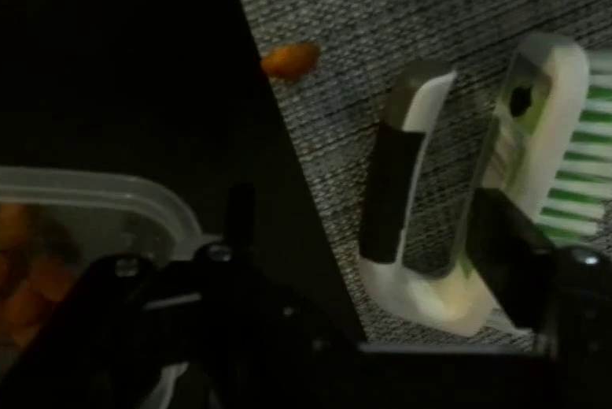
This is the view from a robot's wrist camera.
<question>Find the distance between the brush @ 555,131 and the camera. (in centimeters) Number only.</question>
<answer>15.9</answer>
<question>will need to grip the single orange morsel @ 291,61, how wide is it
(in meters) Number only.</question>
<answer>0.012</answer>
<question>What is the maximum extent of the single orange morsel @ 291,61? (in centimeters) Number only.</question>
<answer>1.8</answer>
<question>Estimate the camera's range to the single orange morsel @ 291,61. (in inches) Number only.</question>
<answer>6.8</answer>
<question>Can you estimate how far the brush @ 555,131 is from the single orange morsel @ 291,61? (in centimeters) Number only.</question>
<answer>7.6</answer>
